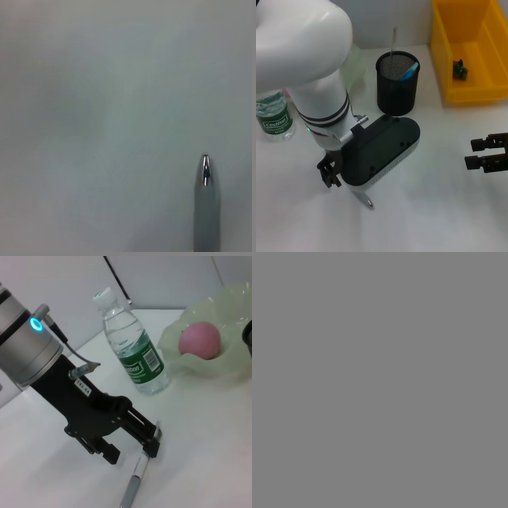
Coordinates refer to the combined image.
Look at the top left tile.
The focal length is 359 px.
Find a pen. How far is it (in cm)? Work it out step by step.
Position in the image: (206, 206)
Opposite edges: (194, 211), (217, 211)
Size in pixels = 217 - 194 = 23 px
Real size: about 1.3 cm
Depth = focal length * real size / size in pixels = 359 * 1.3 / 23 = 20.3 cm
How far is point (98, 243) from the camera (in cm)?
22.3
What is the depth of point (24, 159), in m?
0.226
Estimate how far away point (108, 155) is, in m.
0.219
